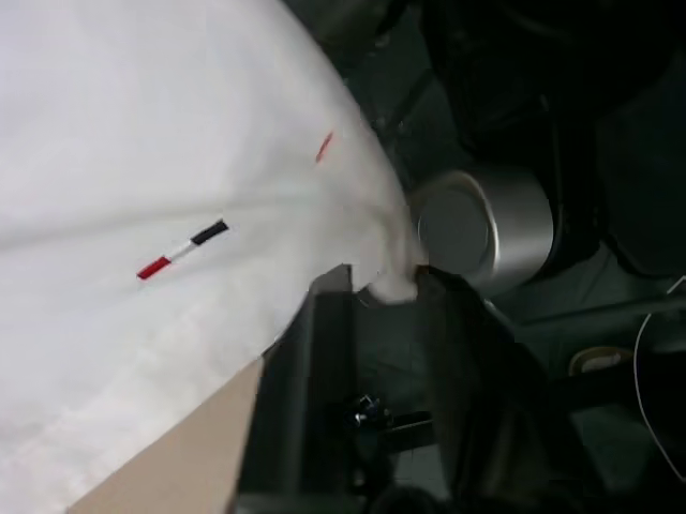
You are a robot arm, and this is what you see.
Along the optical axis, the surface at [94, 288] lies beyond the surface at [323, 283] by 5.7 cm.
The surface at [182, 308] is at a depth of 14.4 cm.
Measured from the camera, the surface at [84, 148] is 14.3 cm away.
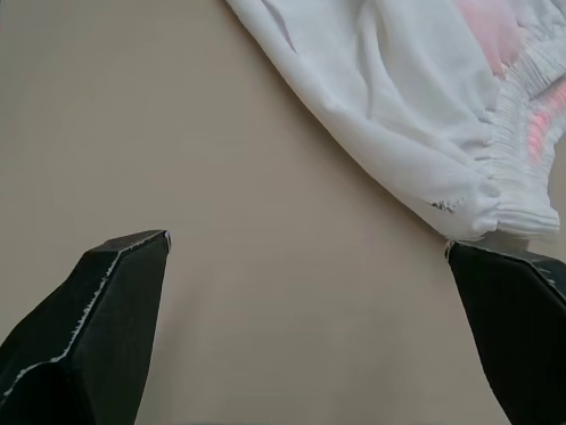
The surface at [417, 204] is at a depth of 20.7 cm.
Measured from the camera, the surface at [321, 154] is 21.4 cm away.
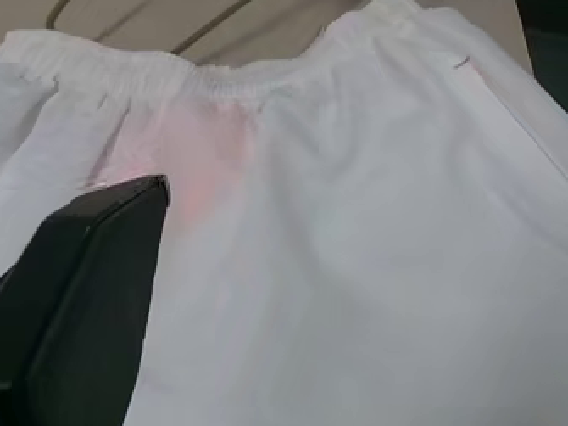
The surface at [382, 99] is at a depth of 32.2 cm.
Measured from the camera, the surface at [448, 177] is 29.6 cm away.
